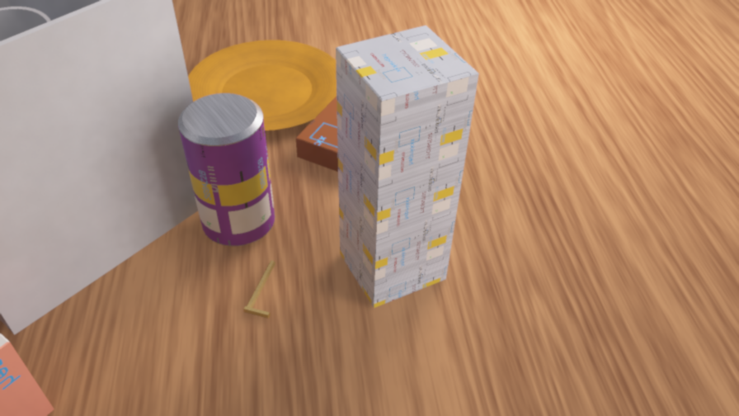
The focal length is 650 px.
Input: Is the box at (400, 158) or is the plate at (270, 79) the farther one from the camera?
Output: the plate
Input: what depth is the can at (228, 167) at
(Unit: centimetres)
Output: 50.6 cm
Input: Seen from the camera, which is farther off, the hex key at (257, 292) or point (341, 114)?
Output: the hex key at (257, 292)
Input: Which one is farther, camera-wise: point (330, 125) or point (206, 226)?
Output: point (330, 125)
Input: how far away is the hex key at (257, 292) from the can at (228, 167)
(Unit: centimetres)
Output: 10.6 cm
Input: So how far away from us is point (37, 317) in this picture (centimetres)?
Output: 51.5 cm
Input: Estimate how far from the lens point (577, 320) is. (Unit: centimetres)
Output: 52.4 cm
